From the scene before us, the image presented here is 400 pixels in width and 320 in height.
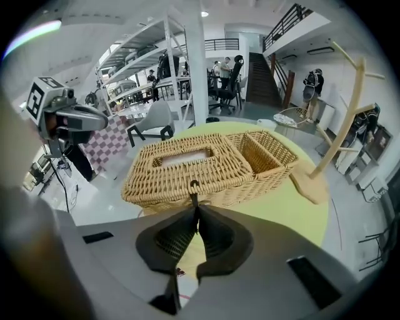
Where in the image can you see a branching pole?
[341, 135]

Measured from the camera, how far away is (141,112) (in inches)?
56.60

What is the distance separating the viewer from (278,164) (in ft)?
0.438

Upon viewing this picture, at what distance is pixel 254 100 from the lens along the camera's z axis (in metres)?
2.609

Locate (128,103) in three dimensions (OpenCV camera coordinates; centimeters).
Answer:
(-193.2, -151.7, 203.2)

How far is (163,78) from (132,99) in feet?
7.940

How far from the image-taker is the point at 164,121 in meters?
0.921

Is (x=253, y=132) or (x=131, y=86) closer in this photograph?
(x=253, y=132)

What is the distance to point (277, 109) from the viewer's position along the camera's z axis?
2.100m

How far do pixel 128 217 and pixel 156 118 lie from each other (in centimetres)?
115.2

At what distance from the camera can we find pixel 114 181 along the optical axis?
1120 millimetres

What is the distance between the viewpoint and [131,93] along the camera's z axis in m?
1.259

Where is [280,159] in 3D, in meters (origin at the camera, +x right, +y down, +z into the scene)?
(0.194, 0.003, 0.184)

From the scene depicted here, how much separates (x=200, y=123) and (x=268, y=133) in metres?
1.702

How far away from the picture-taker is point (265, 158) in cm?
16.6

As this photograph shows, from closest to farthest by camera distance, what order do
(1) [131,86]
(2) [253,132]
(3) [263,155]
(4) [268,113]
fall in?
(3) [263,155] → (2) [253,132] → (1) [131,86] → (4) [268,113]

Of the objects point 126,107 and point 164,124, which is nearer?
point 164,124

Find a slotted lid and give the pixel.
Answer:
(187, 164)

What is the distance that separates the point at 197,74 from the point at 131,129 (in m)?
1.290
